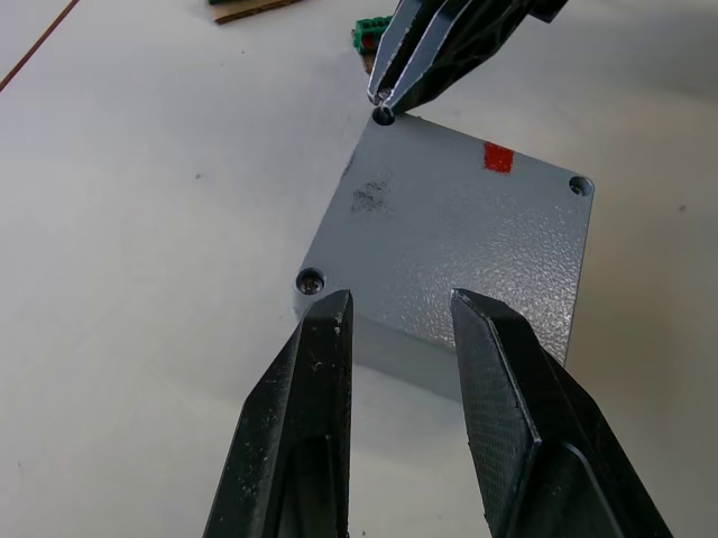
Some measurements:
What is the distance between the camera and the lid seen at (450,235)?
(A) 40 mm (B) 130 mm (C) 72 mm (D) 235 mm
B
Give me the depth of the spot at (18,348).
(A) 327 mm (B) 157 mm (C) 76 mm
B
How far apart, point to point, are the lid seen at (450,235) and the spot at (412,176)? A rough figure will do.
22 mm
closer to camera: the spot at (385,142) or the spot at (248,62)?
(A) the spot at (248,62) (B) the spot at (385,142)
B
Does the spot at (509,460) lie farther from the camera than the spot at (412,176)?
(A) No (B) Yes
A
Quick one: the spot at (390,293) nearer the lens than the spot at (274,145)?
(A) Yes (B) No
A
